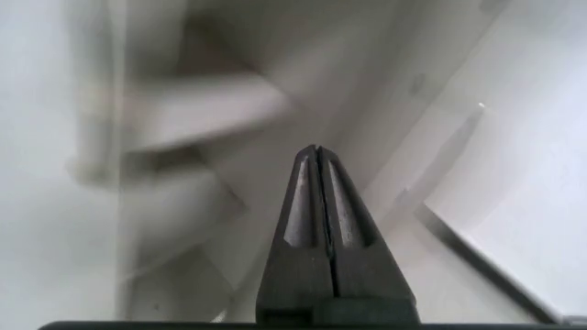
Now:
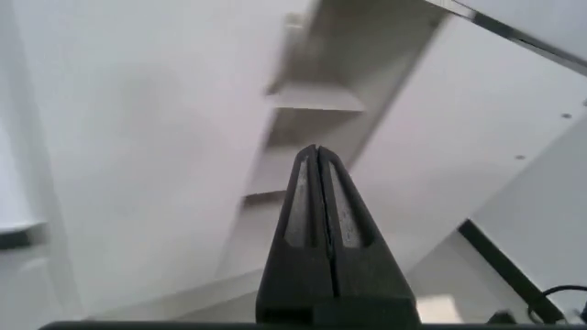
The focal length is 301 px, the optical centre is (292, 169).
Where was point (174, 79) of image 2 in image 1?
out of view
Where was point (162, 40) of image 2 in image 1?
out of view
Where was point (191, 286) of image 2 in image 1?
out of view
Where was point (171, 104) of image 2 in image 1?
out of view
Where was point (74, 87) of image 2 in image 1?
out of view
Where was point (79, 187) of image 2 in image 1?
out of view
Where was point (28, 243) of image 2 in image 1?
out of view
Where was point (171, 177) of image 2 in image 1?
out of view
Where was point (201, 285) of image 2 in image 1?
out of view
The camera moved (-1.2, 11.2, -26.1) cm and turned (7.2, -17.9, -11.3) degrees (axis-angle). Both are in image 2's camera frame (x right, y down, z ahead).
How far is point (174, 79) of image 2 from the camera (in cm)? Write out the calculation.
Same point in image 1: out of view, so can't triangulate
Estimated depth ≈ 31.2 cm
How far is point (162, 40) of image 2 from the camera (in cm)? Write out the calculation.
Same point in image 1: out of view, so can't triangulate
Estimated depth ≈ 28.4 cm
